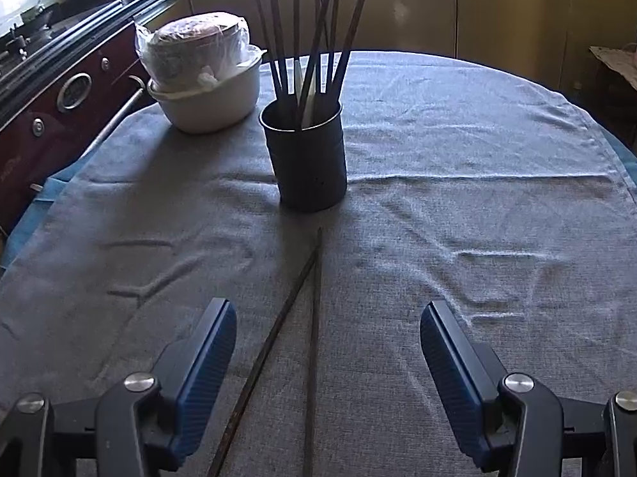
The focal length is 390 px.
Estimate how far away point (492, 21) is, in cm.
109.3
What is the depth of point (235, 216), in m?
0.423
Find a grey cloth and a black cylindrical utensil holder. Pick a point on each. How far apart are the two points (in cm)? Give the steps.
Grey cloth: pixel (489, 200), depth ~ 39.5 cm
Black cylindrical utensil holder: pixel (308, 159), depth ~ 37.0 cm
Offset in the image plane ~ 19.5 cm
Depth offset = 39.5 - 37.0 = 2.5 cm
Total distance = sqrt(offset in the image plane**2 + depth offset**2) = sqrt(19.5**2 + 2.5**2) = 19.7 cm
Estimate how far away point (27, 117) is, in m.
0.495
